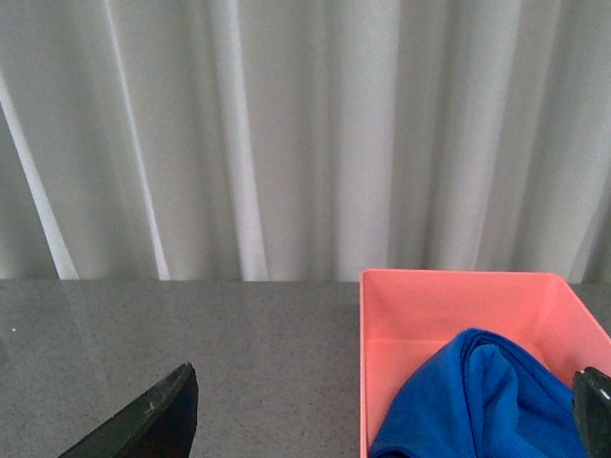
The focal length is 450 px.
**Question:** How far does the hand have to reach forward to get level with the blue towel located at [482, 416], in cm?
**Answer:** 21.3 cm

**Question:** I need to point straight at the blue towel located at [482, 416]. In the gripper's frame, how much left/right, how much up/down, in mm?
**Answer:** right: 119 mm and down: 242 mm

